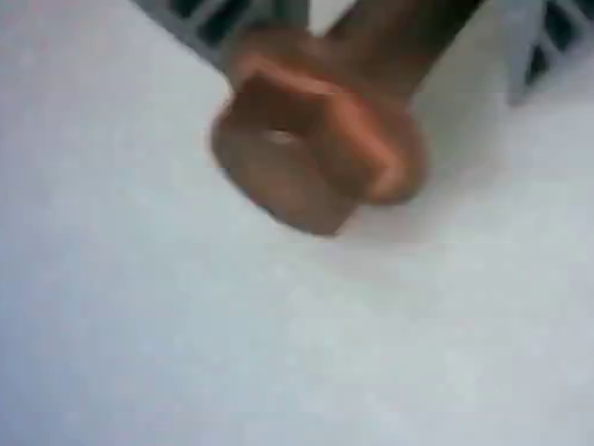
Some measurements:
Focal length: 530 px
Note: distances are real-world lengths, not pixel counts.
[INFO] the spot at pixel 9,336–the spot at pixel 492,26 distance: 5.5 inches
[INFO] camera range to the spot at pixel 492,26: 4.8 inches
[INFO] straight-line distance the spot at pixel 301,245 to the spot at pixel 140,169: 1.8 inches
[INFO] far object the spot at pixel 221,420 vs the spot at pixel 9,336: The spot at pixel 221,420
